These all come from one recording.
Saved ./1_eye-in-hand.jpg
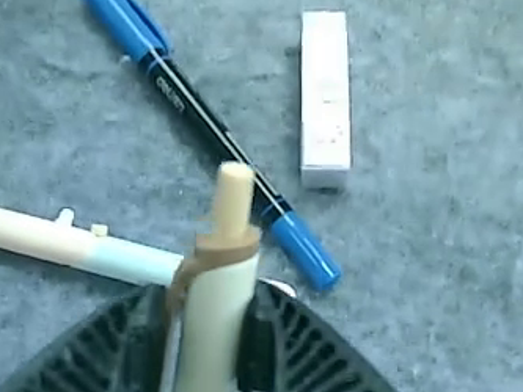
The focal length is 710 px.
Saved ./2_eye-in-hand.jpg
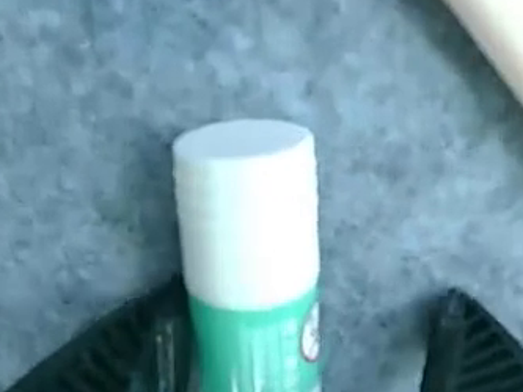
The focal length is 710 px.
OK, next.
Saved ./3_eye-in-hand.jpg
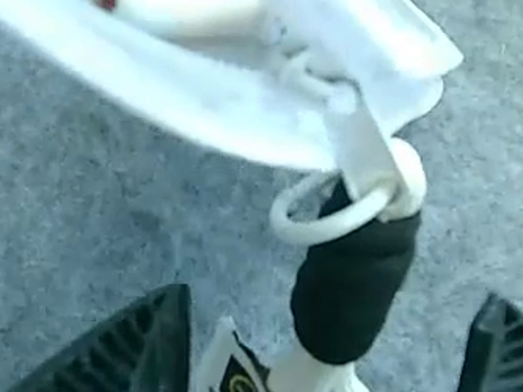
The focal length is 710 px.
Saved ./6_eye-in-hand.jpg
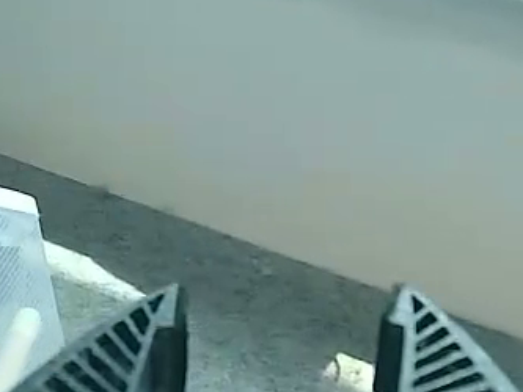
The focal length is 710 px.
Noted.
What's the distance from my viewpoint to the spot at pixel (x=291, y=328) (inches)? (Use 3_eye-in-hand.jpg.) 8.7
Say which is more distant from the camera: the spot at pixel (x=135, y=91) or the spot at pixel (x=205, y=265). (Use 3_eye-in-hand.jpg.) spot at pixel (x=205, y=265)
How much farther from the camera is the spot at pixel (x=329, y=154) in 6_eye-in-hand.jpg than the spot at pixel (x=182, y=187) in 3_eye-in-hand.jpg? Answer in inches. 10.6
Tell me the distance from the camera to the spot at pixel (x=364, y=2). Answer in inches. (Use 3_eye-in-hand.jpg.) 3.6
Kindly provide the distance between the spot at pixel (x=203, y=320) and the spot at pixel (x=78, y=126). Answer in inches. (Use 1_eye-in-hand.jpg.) 5.5
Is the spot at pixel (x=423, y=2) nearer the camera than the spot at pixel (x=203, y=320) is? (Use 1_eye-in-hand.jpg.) no
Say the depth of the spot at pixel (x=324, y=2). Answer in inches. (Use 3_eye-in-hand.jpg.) 3.5
